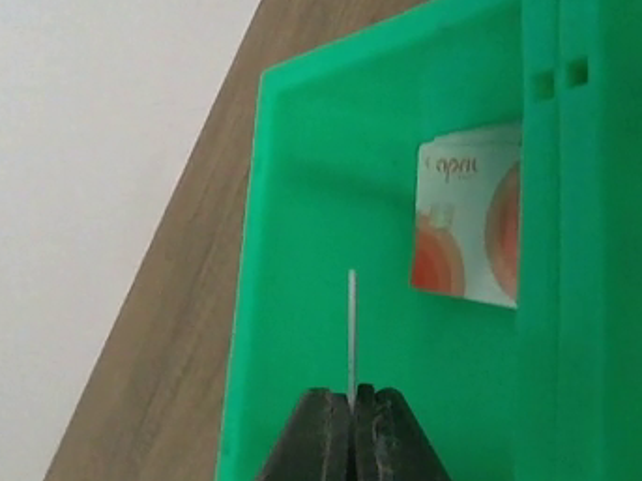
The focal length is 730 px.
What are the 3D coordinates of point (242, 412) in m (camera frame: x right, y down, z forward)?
(-0.024, 0.052, 0.229)

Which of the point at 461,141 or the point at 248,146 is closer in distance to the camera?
the point at 461,141

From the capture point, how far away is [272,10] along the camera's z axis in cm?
41.7

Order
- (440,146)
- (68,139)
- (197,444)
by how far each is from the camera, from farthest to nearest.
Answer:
(68,139) → (197,444) → (440,146)

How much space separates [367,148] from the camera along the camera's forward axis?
26.8 cm

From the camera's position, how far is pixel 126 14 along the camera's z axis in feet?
1.332

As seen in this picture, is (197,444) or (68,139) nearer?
(197,444)

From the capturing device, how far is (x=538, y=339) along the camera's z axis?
0.149 metres

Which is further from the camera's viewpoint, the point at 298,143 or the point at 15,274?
the point at 15,274

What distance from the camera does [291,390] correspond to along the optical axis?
24.1cm

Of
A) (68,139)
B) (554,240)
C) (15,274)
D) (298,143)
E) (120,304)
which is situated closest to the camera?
(554,240)

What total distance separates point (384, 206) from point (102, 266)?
26.7cm

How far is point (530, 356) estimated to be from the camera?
5.88 inches

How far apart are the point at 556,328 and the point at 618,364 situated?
0.013 m

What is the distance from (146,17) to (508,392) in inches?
11.56

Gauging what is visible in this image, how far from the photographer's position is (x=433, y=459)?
0.076 metres

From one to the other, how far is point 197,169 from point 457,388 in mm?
247

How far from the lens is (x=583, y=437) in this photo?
0.137 meters

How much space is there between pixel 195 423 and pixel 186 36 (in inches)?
8.68

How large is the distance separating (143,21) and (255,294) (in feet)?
0.791

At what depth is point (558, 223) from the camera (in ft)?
0.488

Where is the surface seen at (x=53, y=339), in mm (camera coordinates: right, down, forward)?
(-177, 65, 493)

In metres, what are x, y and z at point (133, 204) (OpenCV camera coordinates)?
(-0.119, -0.023, 0.470)
